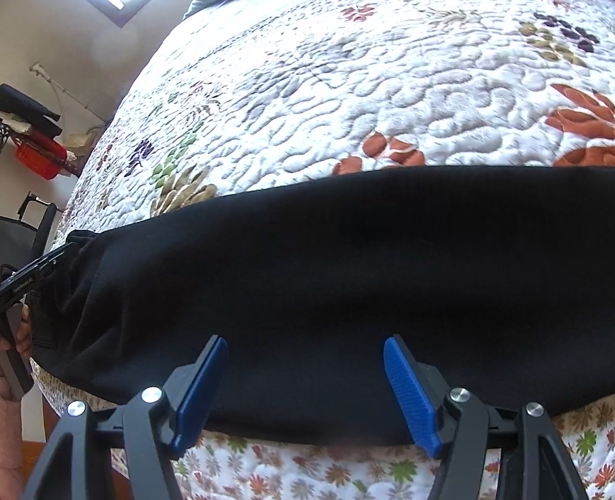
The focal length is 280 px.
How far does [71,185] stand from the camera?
5.335 feet

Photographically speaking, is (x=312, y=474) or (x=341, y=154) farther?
(x=341, y=154)

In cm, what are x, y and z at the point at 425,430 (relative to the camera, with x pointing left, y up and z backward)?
(-3.4, -5.1, -6.3)

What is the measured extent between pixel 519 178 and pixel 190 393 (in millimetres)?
166

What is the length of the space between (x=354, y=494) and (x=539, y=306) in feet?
0.421

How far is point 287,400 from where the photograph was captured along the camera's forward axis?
12.9 cm

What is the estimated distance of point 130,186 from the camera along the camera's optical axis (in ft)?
1.085

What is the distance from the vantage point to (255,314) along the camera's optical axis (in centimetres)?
15.5

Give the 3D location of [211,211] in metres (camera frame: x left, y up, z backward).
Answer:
(0.064, 0.026, -0.179)

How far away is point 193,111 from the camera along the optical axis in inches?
13.26

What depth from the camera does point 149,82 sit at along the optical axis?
693 millimetres

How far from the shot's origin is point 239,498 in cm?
12.0

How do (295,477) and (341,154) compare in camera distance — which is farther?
(341,154)

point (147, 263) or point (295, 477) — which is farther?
point (147, 263)

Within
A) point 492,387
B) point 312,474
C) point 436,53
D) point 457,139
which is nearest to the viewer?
point 492,387

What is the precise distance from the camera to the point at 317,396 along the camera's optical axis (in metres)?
0.124

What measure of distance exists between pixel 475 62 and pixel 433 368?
0.221 meters

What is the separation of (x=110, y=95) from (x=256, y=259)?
8.854 ft

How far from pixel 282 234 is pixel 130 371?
0.172 metres

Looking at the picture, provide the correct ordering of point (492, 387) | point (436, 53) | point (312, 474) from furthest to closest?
1. point (436, 53)
2. point (312, 474)
3. point (492, 387)

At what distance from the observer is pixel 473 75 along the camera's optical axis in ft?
0.495

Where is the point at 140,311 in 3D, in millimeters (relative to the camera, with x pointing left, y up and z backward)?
(133, -47, -192)

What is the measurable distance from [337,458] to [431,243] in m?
0.117
